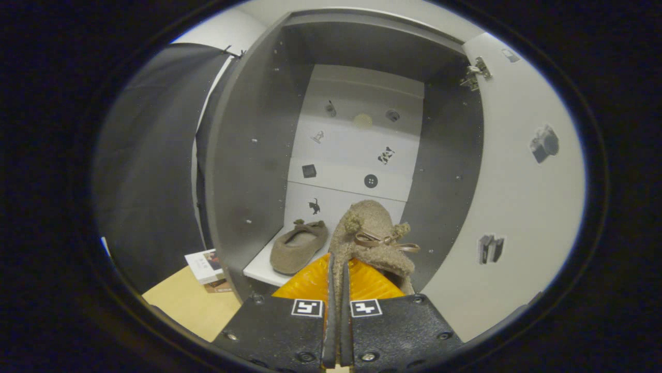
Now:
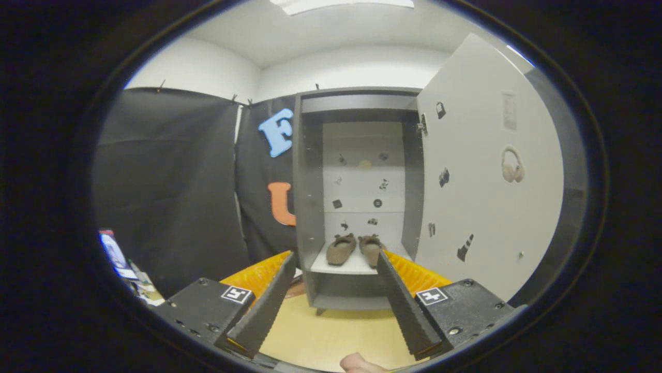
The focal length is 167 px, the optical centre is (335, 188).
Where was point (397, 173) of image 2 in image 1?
[408, 143]
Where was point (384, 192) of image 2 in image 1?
[384, 166]
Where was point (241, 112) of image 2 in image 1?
[229, 62]
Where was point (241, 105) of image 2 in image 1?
[232, 56]
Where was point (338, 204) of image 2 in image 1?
[311, 171]
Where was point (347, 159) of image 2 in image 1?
[338, 109]
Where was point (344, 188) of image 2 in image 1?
[325, 150]
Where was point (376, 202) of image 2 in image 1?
[369, 179]
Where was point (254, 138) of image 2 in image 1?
hidden
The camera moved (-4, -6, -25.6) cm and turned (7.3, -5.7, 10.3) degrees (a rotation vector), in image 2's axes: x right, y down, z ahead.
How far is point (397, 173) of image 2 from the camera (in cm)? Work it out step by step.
Match in image 1: (408, 143)
Lens distortion: too large to triangulate
Depth by eye ~ 66.6 cm
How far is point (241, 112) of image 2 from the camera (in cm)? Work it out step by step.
Match in image 1: (229, 62)
Lens distortion: too large to triangulate
Depth by eye ~ 100.1 cm
